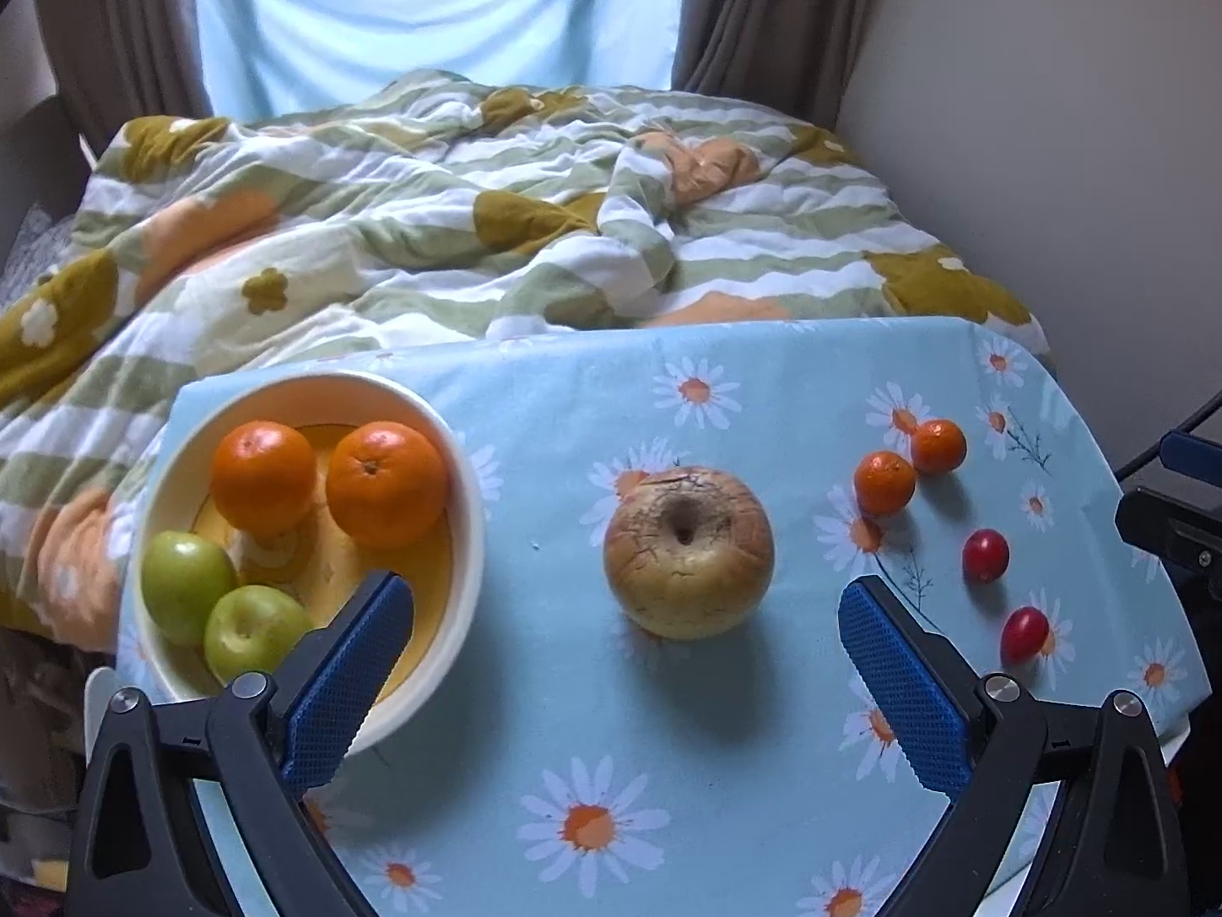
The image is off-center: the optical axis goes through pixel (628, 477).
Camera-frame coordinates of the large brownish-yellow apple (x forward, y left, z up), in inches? (7.6, -0.9, -1.9)
